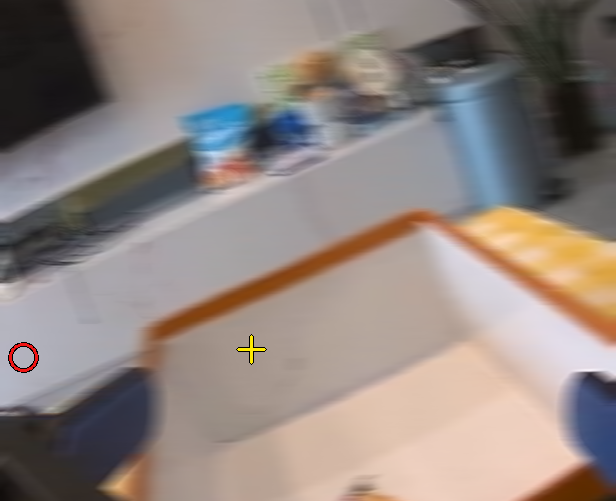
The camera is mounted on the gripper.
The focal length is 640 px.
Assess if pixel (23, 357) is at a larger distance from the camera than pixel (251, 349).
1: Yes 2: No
1
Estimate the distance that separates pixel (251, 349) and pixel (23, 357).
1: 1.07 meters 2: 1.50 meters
2
